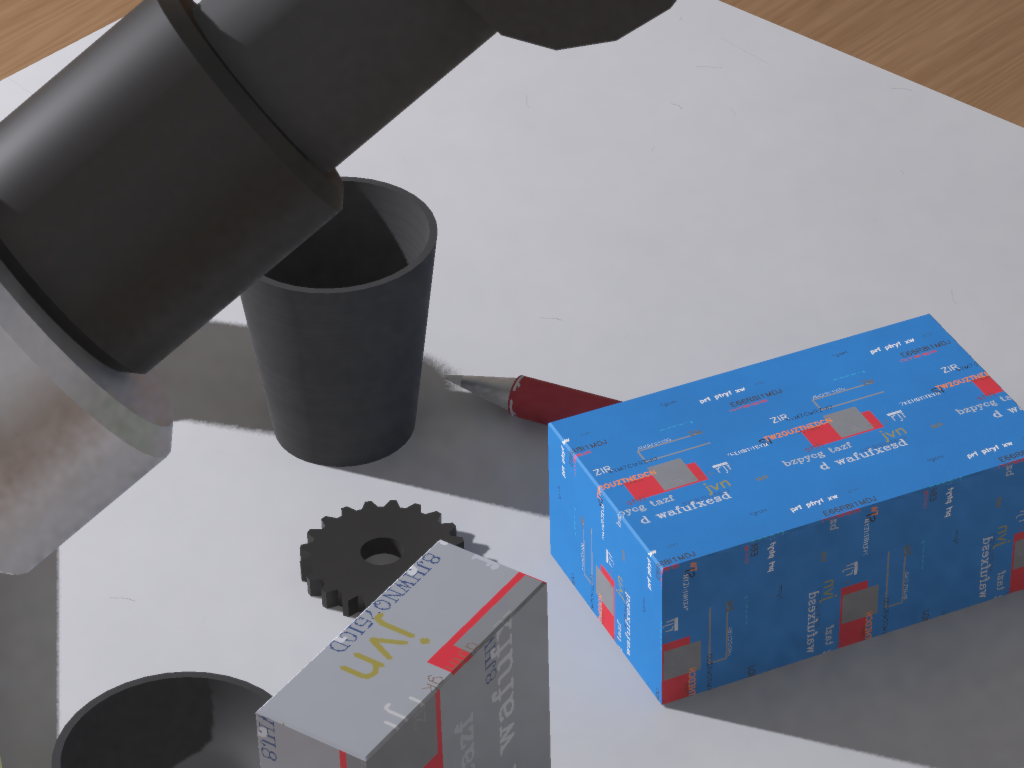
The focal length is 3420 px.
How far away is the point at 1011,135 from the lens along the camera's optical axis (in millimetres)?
1502

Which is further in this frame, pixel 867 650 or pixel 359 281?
pixel 359 281

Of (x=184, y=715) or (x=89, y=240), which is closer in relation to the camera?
(x=89, y=240)

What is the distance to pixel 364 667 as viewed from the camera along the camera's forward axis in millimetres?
957

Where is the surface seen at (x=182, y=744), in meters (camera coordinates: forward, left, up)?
(1.187, 0.114, -0.125)

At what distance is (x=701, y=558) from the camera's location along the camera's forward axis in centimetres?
117.3

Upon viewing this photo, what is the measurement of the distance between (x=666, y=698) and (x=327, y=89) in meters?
0.595

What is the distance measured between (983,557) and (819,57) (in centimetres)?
39.1

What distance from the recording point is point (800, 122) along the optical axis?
1.515m

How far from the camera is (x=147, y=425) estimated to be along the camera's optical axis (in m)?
0.649

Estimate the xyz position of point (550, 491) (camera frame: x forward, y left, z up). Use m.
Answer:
(1.254, -0.014, -0.039)

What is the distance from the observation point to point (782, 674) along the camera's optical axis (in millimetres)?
1216

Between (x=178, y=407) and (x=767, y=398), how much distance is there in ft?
0.820

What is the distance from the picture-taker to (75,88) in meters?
0.641

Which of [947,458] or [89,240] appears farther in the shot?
[947,458]

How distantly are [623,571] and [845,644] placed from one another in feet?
0.288

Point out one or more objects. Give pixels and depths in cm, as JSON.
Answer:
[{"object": "box", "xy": [791, 505], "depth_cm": 119.4}]

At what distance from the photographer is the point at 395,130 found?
1517 mm
